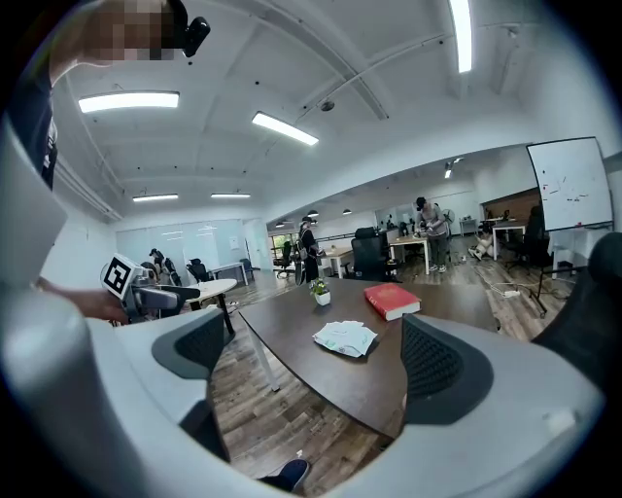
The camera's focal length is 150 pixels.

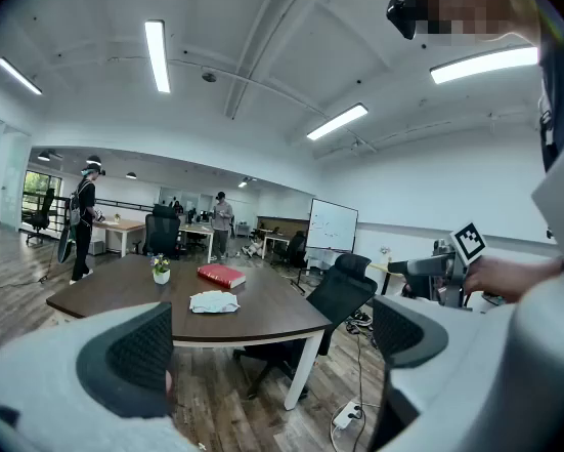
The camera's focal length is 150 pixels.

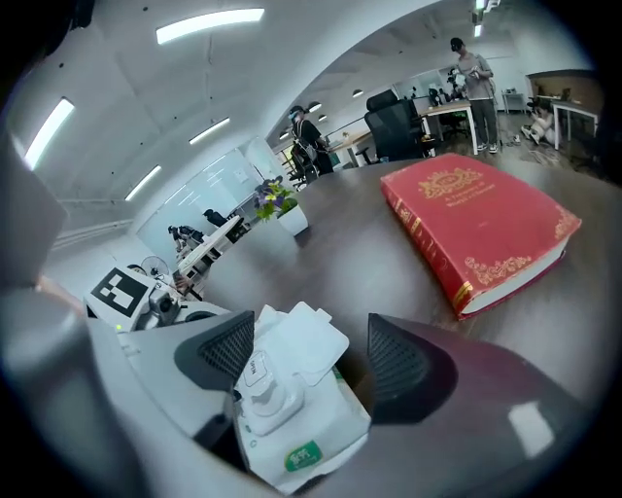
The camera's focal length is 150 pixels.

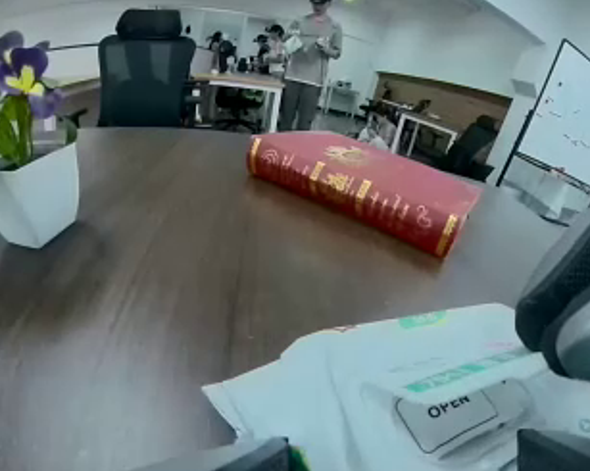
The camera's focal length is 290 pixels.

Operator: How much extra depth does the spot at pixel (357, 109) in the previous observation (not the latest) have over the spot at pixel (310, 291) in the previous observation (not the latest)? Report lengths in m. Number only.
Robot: 3.4
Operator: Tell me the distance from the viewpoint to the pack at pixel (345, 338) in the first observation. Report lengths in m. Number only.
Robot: 0.4
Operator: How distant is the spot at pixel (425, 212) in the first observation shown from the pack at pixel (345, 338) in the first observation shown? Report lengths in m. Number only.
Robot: 3.0
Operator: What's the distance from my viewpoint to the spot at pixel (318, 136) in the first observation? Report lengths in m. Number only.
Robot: 3.2
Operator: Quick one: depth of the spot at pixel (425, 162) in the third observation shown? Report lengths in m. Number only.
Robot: 0.2
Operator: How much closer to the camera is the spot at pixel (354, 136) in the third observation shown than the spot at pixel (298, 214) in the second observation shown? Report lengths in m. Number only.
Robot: 3.1
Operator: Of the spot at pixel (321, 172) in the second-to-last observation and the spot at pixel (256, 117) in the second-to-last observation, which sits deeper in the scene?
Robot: spot at pixel (256, 117) in the second-to-last observation
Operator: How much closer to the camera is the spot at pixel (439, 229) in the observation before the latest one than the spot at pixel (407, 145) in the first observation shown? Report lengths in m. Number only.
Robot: 2.1
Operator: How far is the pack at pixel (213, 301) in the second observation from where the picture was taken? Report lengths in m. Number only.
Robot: 0.6
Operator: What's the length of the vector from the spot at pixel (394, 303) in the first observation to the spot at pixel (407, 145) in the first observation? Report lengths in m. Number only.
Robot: 3.2
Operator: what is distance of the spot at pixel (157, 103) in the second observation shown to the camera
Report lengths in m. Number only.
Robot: 2.2
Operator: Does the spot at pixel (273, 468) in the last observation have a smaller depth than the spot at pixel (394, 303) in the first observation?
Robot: Yes
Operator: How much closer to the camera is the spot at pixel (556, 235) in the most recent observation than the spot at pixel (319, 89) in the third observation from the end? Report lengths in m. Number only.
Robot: 1.7
